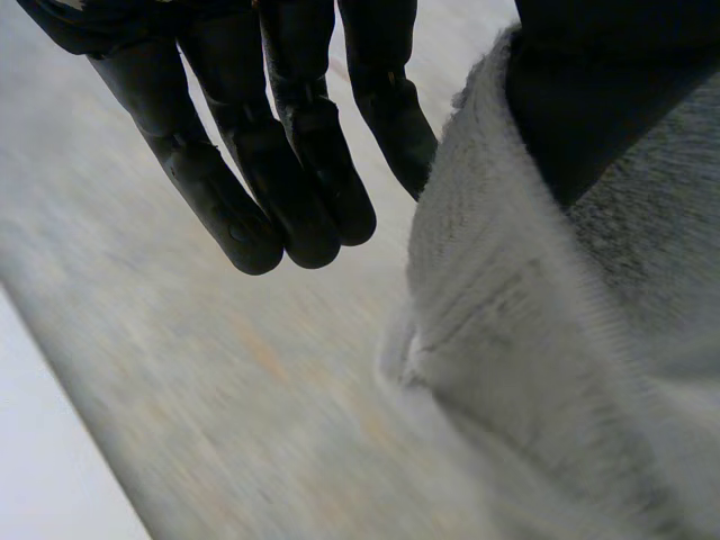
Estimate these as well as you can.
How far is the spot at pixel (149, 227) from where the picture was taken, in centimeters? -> 57.9
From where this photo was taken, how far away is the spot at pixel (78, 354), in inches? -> 21.4
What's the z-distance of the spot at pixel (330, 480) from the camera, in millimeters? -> 462
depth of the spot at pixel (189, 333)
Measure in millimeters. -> 530
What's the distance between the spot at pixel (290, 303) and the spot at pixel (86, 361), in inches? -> 10.5
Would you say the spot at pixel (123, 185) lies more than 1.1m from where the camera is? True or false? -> False.
